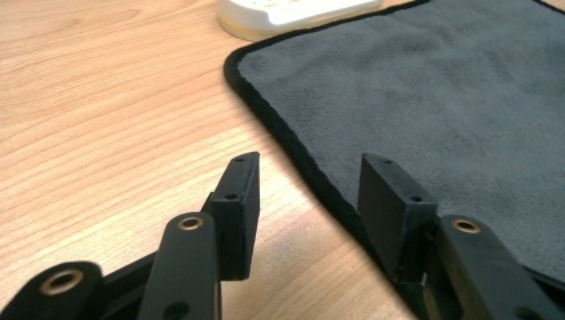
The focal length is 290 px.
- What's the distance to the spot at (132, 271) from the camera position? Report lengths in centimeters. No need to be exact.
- Roughly 6 centimeters.
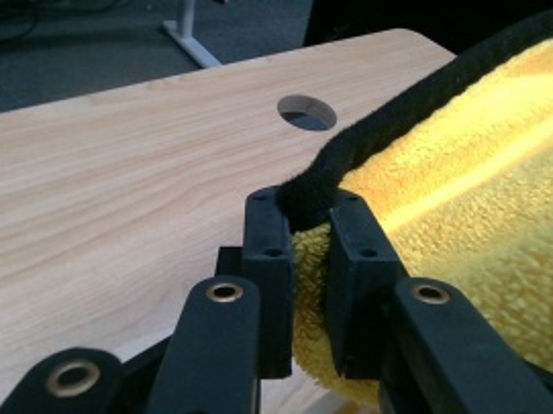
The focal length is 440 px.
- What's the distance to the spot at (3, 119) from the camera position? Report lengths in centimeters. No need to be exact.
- Roughly 28 centimeters.
